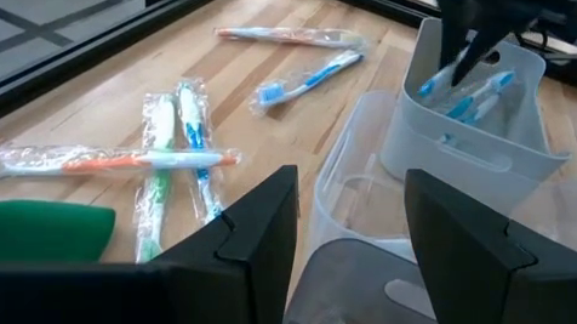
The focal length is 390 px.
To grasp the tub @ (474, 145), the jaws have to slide right.
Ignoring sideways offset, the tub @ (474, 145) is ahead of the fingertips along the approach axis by 17.8 cm.
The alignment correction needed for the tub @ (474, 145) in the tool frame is 10.8 cm to the right and 6.1 cm down.
